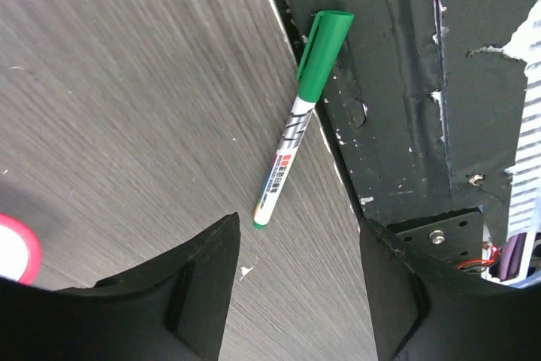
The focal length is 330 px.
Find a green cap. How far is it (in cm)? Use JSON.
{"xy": [331, 22], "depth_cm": 13.3}
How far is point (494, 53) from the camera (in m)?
0.155
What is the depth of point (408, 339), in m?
0.080
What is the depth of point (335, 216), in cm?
23.1
